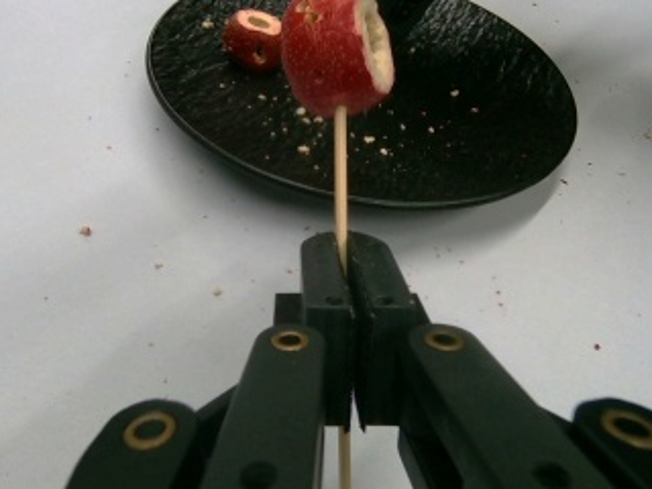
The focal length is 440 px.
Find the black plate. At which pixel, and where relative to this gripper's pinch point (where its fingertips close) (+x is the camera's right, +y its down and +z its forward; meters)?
(475, 123), offset (0.069, -0.065, 0.104)

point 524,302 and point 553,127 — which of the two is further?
point 553,127

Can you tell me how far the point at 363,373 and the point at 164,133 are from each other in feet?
0.532

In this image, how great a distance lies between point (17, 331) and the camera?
0.430 ft

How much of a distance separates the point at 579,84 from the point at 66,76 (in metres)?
0.295

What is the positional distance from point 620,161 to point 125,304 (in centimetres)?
24.4

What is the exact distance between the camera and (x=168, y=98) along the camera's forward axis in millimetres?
176

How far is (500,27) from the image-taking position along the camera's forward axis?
264mm

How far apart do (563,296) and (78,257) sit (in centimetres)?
18.0

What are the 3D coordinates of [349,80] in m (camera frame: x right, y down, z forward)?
(0.004, -0.032, 0.085)

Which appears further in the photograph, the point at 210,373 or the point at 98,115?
the point at 98,115

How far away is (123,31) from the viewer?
0.246 metres

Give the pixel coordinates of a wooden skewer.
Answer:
(339, 174)

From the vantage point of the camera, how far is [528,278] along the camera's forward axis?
177 mm

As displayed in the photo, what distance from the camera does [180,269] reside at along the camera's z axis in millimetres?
154

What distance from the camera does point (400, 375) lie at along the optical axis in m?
0.072

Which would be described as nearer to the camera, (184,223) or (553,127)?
(184,223)

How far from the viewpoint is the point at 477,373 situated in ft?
0.206

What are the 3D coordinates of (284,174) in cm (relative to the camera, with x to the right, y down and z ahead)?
(-1.5, -2.5, 16.0)
